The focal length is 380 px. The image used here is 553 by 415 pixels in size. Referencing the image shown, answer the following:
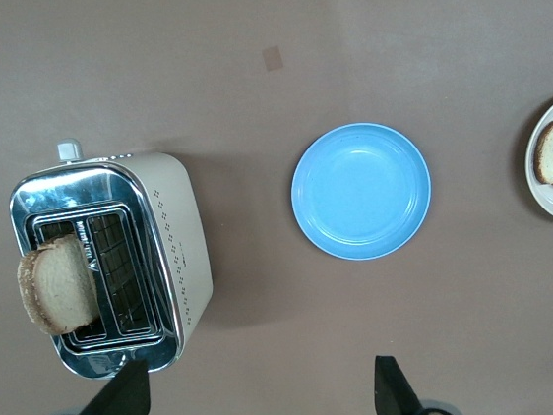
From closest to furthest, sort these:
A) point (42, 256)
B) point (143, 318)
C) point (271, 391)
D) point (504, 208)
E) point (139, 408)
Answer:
point (139, 408) < point (42, 256) < point (143, 318) < point (504, 208) < point (271, 391)

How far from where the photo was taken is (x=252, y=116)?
1.814 feet

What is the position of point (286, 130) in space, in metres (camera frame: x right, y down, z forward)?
(0.015, -0.111, 0.554)

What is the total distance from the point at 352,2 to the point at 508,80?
0.24 m

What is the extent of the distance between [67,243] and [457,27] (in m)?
0.56

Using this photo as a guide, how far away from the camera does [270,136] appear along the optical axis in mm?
557

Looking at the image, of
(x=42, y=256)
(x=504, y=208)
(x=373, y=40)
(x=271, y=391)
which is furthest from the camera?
(x=271, y=391)

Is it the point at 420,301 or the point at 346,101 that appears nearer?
the point at 346,101

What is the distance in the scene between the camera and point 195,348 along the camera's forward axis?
63.3 cm

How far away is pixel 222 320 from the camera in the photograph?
620 mm

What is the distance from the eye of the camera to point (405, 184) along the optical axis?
0.55 metres

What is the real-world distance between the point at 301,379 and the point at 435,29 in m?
0.57

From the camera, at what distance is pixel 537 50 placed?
51.5 centimetres

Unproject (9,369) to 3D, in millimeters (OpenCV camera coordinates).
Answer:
(-460, 279, 657)

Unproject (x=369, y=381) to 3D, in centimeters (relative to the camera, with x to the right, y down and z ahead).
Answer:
(15.7, 29.4, 62.8)

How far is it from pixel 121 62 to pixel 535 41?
57.4cm

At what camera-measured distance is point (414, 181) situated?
54.4cm

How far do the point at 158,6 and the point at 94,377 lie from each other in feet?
1.59

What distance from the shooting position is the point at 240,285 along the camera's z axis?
23.85 inches

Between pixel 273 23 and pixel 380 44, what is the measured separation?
0.15 meters

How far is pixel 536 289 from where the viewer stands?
58.1 cm

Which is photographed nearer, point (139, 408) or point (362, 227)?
point (139, 408)

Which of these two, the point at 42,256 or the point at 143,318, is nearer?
the point at 42,256
